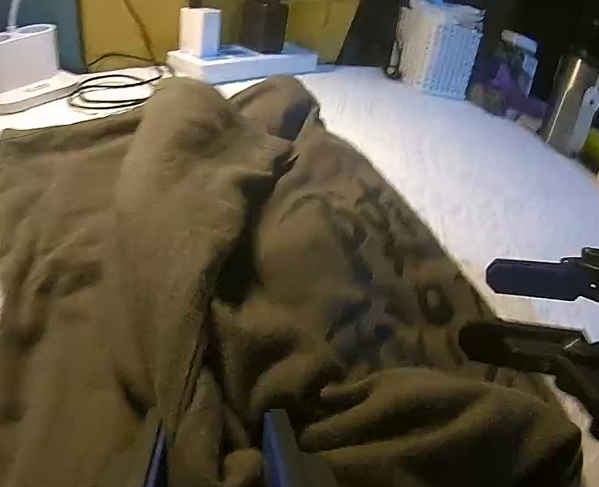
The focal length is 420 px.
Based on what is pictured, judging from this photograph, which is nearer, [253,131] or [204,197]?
[204,197]

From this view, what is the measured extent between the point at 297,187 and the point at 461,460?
0.16 meters

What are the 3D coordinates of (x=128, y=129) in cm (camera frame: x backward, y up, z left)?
(-27.7, 8.7, 12.0)

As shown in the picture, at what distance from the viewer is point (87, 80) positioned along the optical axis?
1.272 ft

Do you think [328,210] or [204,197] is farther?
[328,210]

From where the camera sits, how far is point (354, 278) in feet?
0.63

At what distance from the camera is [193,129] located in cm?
21.5

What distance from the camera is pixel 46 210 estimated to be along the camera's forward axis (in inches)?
8.13

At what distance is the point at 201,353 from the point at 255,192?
0.10m

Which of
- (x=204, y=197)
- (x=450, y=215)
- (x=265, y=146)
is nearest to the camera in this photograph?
(x=204, y=197)

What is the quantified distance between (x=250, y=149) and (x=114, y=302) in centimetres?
11.9

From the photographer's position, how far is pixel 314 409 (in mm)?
133

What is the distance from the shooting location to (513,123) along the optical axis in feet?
1.86

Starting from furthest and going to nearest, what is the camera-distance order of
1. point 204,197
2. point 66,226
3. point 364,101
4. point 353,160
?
point 364,101 > point 353,160 > point 66,226 > point 204,197

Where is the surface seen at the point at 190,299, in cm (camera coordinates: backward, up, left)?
(-13.6, -1.9, 3.7)

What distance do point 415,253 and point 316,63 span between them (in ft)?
1.30

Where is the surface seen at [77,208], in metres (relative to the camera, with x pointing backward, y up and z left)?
(-0.208, 0.023, 0.122)

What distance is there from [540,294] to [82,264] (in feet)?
0.78

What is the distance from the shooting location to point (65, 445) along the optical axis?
0.11m

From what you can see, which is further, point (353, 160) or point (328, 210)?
point (353, 160)

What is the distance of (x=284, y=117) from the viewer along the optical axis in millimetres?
293

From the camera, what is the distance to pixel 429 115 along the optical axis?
19.34 inches

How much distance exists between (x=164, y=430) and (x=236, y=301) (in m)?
0.06
